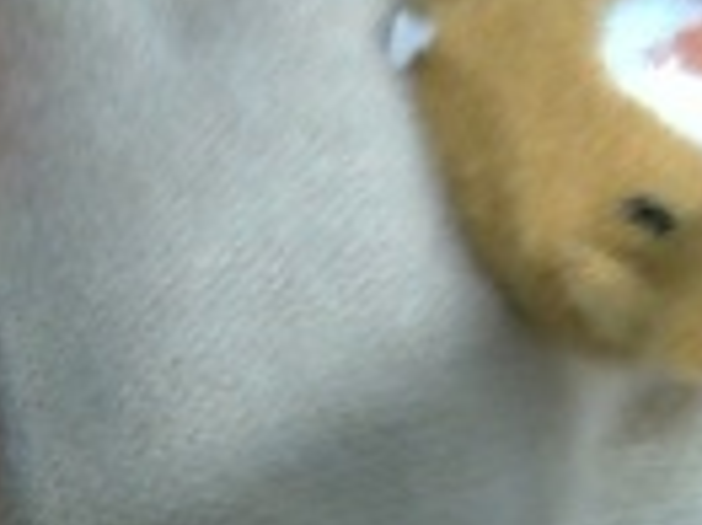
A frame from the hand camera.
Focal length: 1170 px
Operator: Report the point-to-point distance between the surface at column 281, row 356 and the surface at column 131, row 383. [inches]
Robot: 0.5 inches
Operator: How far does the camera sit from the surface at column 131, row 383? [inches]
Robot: 3.6 inches
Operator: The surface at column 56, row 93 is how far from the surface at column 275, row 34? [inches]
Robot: 0.9 inches
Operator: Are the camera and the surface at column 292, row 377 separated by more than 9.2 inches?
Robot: no
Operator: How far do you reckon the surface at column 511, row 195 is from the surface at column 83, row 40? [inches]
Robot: 1.8 inches
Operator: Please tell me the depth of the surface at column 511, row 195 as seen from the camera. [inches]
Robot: 4.5 inches
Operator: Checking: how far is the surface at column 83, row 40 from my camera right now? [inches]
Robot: 4.6 inches
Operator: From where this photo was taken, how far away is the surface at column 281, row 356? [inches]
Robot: 3.9 inches
